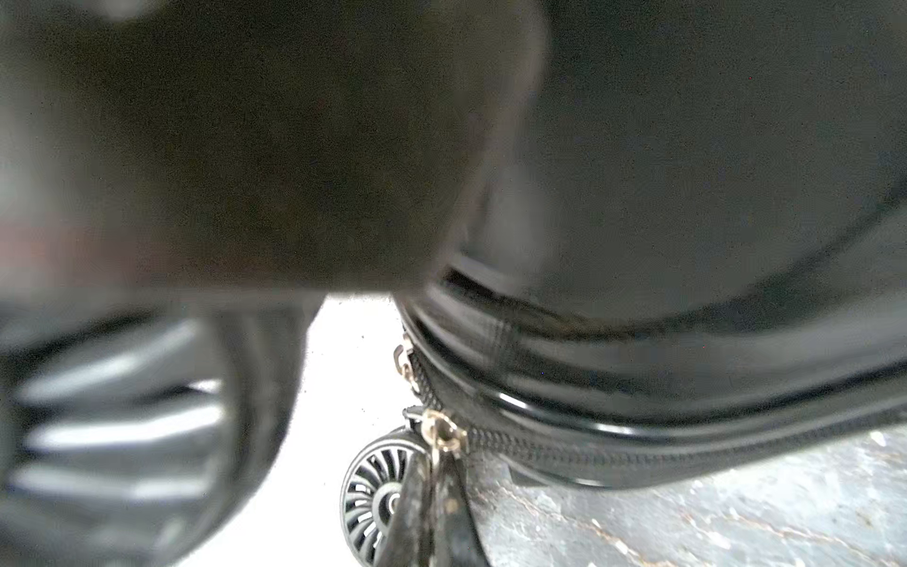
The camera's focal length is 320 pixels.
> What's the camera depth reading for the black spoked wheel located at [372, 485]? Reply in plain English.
It's 15.6 cm away.
